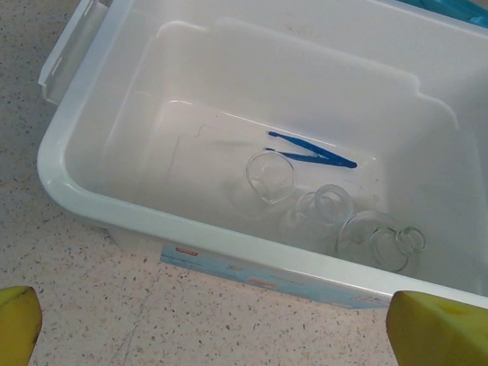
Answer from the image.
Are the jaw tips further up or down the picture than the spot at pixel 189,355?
Up
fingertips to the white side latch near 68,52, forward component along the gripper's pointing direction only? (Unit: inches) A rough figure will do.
About 6 inches
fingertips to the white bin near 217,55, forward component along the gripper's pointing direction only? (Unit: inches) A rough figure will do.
About 12 inches
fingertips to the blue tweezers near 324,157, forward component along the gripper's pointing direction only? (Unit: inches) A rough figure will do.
About 12 inches
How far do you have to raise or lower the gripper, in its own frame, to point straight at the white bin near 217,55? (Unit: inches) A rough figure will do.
Up: 1 inch
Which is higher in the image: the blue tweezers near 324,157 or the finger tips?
The blue tweezers near 324,157
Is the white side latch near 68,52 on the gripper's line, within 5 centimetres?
No
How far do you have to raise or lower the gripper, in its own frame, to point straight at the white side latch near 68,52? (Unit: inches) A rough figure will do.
Up: 2 inches
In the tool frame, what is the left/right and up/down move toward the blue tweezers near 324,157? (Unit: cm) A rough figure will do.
Right: 13 centimetres; down: 9 centimetres
